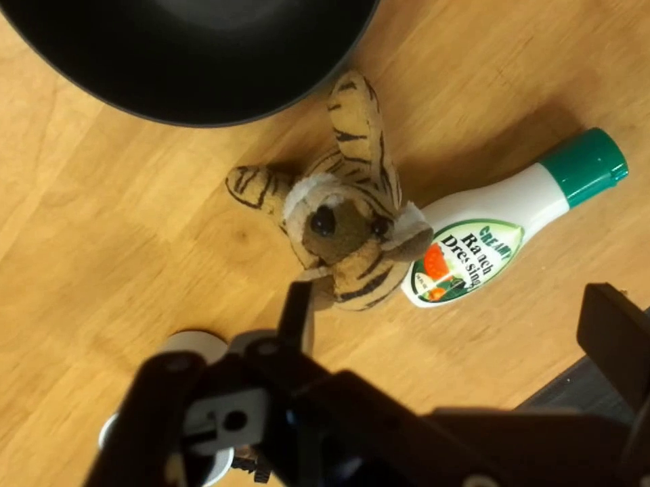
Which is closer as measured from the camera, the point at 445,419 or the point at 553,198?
the point at 445,419

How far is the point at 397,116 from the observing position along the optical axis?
294 millimetres

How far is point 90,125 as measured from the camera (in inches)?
11.72

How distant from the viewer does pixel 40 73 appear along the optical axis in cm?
28.5

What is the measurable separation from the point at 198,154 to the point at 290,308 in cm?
19.4

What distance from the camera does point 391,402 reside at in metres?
0.089

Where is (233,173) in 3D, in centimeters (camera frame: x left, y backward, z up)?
(4.6, -25.4, 3.5)

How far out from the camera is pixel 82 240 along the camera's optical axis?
331 millimetres

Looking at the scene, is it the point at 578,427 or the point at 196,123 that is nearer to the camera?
the point at 578,427

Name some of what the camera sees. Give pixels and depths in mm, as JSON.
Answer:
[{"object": "ranch dressing bottle", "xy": [507, 216], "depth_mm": 280}]

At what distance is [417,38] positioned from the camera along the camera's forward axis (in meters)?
0.275

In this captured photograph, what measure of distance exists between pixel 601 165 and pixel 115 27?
0.871ft

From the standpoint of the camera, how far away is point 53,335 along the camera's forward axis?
1.196ft

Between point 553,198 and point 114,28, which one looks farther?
point 553,198

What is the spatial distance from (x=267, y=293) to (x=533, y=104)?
0.210 meters

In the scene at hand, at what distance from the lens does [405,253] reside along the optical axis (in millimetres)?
202

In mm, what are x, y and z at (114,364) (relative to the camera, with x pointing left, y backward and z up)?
(155, -377, -90)

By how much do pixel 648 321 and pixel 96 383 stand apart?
37.5 cm
